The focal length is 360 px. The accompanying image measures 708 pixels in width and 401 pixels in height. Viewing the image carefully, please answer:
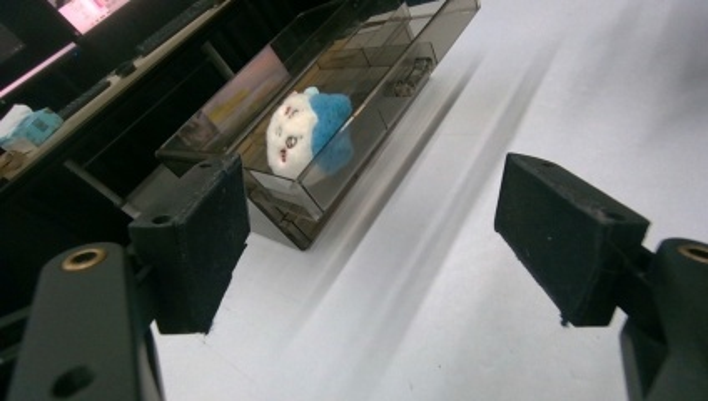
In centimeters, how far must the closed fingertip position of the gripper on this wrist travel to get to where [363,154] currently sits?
12.1

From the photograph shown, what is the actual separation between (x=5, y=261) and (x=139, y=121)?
637 millimetres

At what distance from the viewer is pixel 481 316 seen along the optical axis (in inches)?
7.79

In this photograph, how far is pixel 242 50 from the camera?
170.5 centimetres

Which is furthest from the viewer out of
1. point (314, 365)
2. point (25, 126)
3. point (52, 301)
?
point (25, 126)

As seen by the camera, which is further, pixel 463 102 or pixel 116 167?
pixel 116 167

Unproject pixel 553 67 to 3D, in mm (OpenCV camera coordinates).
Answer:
(169, -113, 305)

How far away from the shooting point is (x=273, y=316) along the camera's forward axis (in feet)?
0.882

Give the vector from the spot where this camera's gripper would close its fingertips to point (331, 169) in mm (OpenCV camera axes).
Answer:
(-18, -13, 102)

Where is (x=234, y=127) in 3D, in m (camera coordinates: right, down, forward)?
(-0.119, -0.072, 0.359)

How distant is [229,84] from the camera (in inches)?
14.13

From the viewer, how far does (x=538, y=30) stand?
1.150ft

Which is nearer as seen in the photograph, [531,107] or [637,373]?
[637,373]

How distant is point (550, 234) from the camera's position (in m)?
0.089

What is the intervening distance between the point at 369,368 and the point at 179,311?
15.6cm

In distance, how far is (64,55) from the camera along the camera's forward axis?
1.277 metres

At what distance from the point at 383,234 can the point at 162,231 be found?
209mm

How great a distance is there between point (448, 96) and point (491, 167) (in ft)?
0.377

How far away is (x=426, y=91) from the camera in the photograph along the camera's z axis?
0.375m

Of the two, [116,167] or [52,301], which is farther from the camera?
[116,167]

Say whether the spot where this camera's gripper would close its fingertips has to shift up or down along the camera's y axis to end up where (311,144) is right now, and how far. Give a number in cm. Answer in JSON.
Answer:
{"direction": "up", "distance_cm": 2.9}

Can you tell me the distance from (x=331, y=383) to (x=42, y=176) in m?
1.009

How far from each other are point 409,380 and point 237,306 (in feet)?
0.523

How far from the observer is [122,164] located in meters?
1.425

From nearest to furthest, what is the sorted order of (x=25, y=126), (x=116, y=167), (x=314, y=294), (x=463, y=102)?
(x=314, y=294) → (x=463, y=102) → (x=25, y=126) → (x=116, y=167)

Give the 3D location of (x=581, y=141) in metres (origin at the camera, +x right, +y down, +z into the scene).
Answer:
(0.153, -0.040, 0.243)

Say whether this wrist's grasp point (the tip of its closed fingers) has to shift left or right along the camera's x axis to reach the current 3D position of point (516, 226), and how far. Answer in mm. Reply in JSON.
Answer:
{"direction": "right", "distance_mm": 41}
